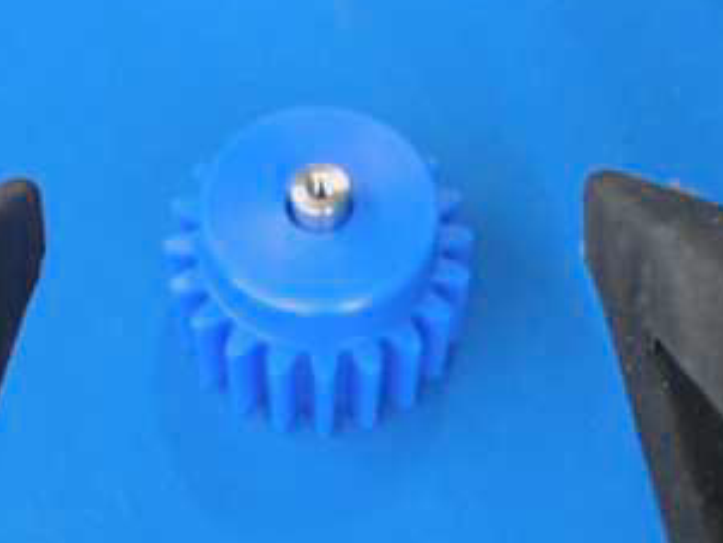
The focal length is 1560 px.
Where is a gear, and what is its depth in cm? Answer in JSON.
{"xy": [320, 251], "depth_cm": 30.7}
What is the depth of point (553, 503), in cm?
32.3
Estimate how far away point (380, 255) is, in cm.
30.6
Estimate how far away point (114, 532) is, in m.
0.319
